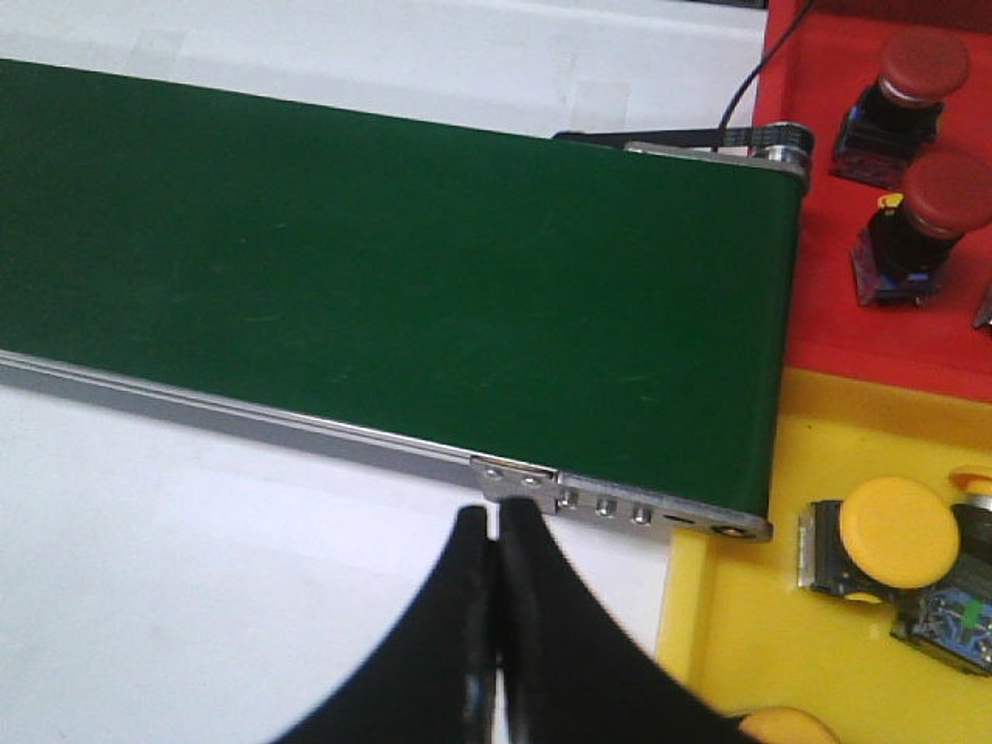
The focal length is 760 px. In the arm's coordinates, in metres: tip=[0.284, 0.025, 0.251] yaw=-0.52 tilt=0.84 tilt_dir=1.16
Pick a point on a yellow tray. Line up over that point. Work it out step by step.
Yellow tray: at (752, 642)
Where the gripper would land: (569, 661)
Error right in the image: about 0.073 m
Error up in the image: about 0.011 m
Image right, in the arm's axes = (cos(yaw), sin(yaw)) = (cos(-0.52), sin(-0.52)) = (0.868, -0.497)
Image up, in the arm's axes = (-sin(yaw), cos(yaw)) = (0.497, 0.868)
Move = error right * image right + error up * image up = 0.073 * (0.868, -0.497) + 0.011 * (0.497, 0.868) = (0.069, -0.027) m
Goal = tip + move = (0.284, 0.025) + (0.069, -0.027) = (0.353, -0.002) m
Length of the move = sqrt(0.069^2 + (-0.027)^2) = 0.074 m
Lined up to begin with (within 0.02 m)? 0.074 >= 0.02, so no
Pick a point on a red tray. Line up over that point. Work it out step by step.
Red tray: at (927, 347)
Where the gripper would land: (569, 661)
Error right in the image: about 0.176 m
Error up in the image: about 0.136 m
Image right, in the arm's axes = (cos(yaw), sin(yaw)) = (cos(-0.52), sin(-0.52)) = (0.868, -0.497)
Image up, in the arm's axes = (-sin(yaw), cos(yaw)) = (0.497, 0.868)
Move = error right * image right + error up * image up = 0.176 * (0.868, -0.497) + 0.136 * (0.497, 0.868) = (0.220, 0.031) m
Goal = tip + move = (0.284, 0.025) + (0.220, 0.031) = (0.504, 0.056) m
Length of the move = sqrt(0.220^2 + 0.031^2) = 0.222 m
Lined up to begin with (within 0.02 m)? 0.222 >= 0.02, so no
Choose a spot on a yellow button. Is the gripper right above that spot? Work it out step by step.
Yellow button: at (901, 538)
Where the gripper would land: (569, 661)
Error right in the image: about 0.114 m
Error up in the image: about 0.033 m
Image right, in the arm's axes = (cos(yaw), sin(yaw)) = (cos(-0.52), sin(-0.52)) = (0.868, -0.497)
Image up, in the arm's axes = (-sin(yaw), cos(yaw)) = (0.497, 0.868)
Move = error right * image right + error up * image up = 0.114 * (0.868, -0.497) + 0.033 * (0.497, 0.868) = (0.115, -0.028) m
Goal = tip + move = (0.284, 0.025) + (0.115, -0.028) = (0.399, -0.003) m
Length of the move = sqrt(0.115^2 + (-0.028)^2) = 0.118 m
Lined up (within 0.02 m)? 0.118 >= 0.02, so no
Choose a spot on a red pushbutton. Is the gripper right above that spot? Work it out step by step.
Red pushbutton: at (949, 185)
Where the gripper would land: (569, 661)
Error right in the image: about 0.163 m
Error up in the image: about 0.167 m
Image right, in the arm's axes = (cos(yaw), sin(yaw)) = (cos(-0.52), sin(-0.52)) = (0.868, -0.497)
Image up, in the arm's axes = (-sin(yaw), cos(yaw)) = (0.497, 0.868)
Move = error right * image right + error up * image up = 0.163 * (0.868, -0.497) + 0.167 * (0.497, 0.868) = (0.224, 0.064) m
Goal = tip + move = (0.284, 0.025) + (0.224, 0.064) = (0.508, 0.089) m
Length of the move = sqrt(0.224^2 + 0.064^2) = 0.233 m
Lined up (within 0.02 m)? 0.233 >= 0.02, so no
